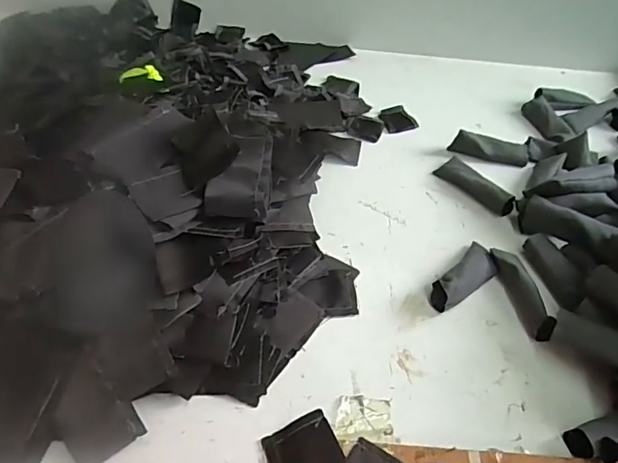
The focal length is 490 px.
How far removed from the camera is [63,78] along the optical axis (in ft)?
2.07

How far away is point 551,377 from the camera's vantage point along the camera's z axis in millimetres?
452

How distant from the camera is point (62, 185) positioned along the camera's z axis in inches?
16.05

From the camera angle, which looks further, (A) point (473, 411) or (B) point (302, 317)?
(B) point (302, 317)

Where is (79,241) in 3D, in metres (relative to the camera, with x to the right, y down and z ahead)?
(-0.181, 0.008, 0.394)

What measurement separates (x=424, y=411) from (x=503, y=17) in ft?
2.74

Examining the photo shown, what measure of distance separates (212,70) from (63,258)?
0.44 metres

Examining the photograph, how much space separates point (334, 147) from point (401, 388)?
331 millimetres

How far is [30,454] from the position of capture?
37.4cm

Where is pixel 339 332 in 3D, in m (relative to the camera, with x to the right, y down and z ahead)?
(0.030, 0.098, 0.475)

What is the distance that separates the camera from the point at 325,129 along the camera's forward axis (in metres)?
0.69

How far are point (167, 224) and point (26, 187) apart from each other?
113 mm

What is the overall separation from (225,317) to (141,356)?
0.244 feet

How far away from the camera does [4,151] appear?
1.386ft

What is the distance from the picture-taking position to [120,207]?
41.0 cm

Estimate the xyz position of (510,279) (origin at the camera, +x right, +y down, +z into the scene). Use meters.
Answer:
(0.213, 0.051, 0.510)

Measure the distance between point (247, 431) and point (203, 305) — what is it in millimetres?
111

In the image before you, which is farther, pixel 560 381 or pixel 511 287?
pixel 511 287

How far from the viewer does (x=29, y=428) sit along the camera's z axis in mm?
374

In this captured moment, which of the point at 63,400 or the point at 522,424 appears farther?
the point at 522,424

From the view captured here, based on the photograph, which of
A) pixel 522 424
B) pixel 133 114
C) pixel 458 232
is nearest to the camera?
pixel 522 424

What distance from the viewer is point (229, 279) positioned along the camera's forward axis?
17.52 inches

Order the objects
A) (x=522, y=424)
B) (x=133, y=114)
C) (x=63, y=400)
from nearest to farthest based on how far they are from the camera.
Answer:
(x=63, y=400)
(x=522, y=424)
(x=133, y=114)
